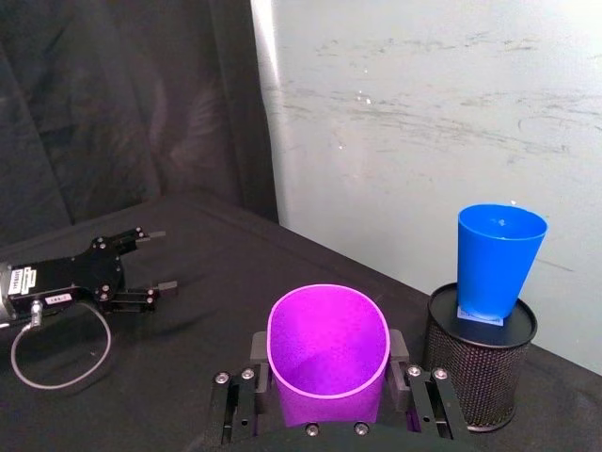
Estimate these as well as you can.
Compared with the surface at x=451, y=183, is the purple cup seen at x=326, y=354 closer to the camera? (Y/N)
Y

